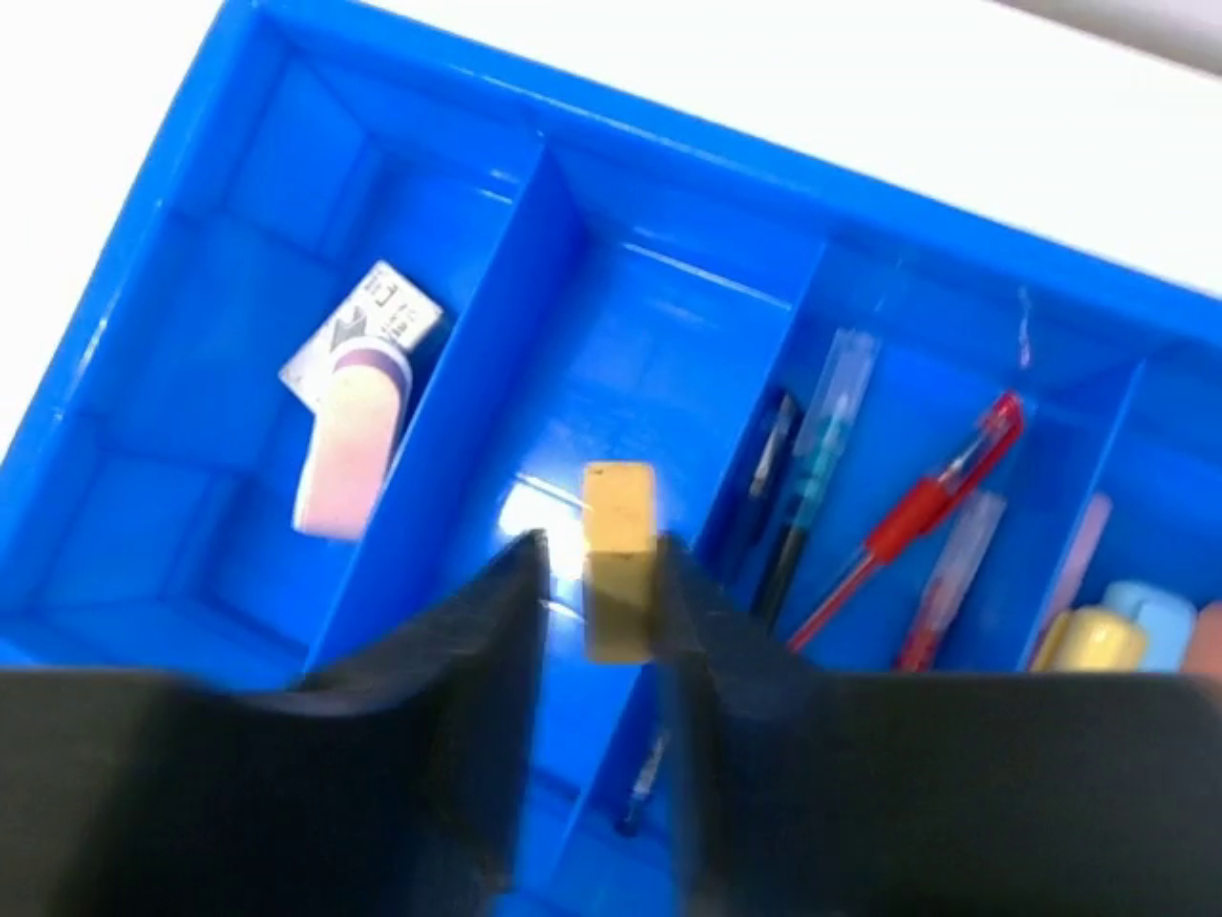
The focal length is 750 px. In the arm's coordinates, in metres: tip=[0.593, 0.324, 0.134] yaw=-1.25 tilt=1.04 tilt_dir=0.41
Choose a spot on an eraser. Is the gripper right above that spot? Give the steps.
Eraser: pixel (617, 491)
Spot straight below the gripper: (598, 549)
Gap right in the image ≈ 0.005 m
Gap up in the image ≈ 0.010 m
Image right, in the arm's axes = (cos(yaw), sin(yaw)) = (cos(-1.25), sin(-1.25)) = (0.315, -0.949)
Image up, in the arm's axes = (-sin(yaw), cos(yaw)) = (0.949, 0.315)
Move = gap right × image right + gap up × image up = 0.005 × (0.315, -0.949) + 0.010 × (0.949, 0.315) = (0.011, -0.002) m
New position = tip + move = (0.593, 0.324) + (0.011, -0.002) = (0.604, 0.322) m
Distance to move = √(0.011² + (-0.002)²) = 0.011 m
Lined up (within 0.02 m)? 0.011 < 0.02, so yes
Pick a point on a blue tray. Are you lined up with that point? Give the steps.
Blue tray: pixel (638, 266)
Spot straight below the gripper: (598, 549)
Gap right in the image ≈ -0.006 m (measured parallel to the ground, though from here the point appears right of the landing spot)
Gap up in the image ≈ 0.100 m
Image right, in the arm's axes = (cos(yaw), sin(yaw)) = (cos(-1.25), sin(-1.25)) = (0.315, -0.949)
Image up, in the arm's axes = (-sin(yaw), cos(yaw)) = (0.949, 0.315)
Move = gap right × image right + gap up × image up = -0.006 × (0.315, -0.949) + 0.100 × (0.949, 0.315) = (0.093, 0.037) m
New position = tip + move = (0.593, 0.324) + (0.093, 0.037) = (0.686, 0.361) m
Distance to move = √(0.093² + 0.037²) = 0.100 m
Lined up (within 0.02 m)? 0.100 ≥ 0.02, so no
